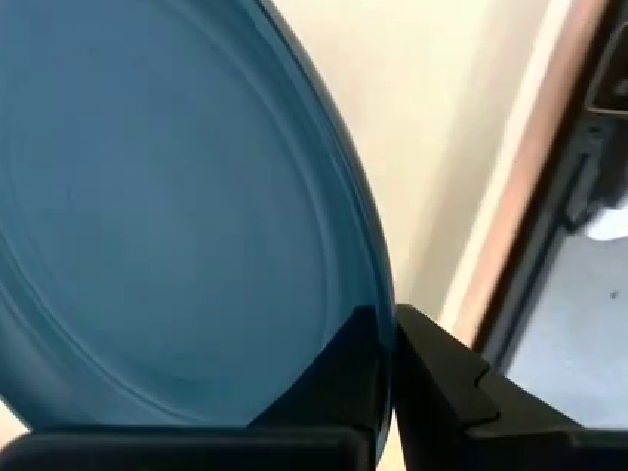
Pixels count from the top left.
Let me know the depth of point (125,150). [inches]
5.0 inches.
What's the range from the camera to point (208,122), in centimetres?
11.4 centimetres.
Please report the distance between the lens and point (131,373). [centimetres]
15.9 centimetres.
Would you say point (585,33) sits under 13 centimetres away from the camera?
No.
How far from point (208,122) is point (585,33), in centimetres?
22.2 centimetres.
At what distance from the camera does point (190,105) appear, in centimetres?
11.4 centimetres.
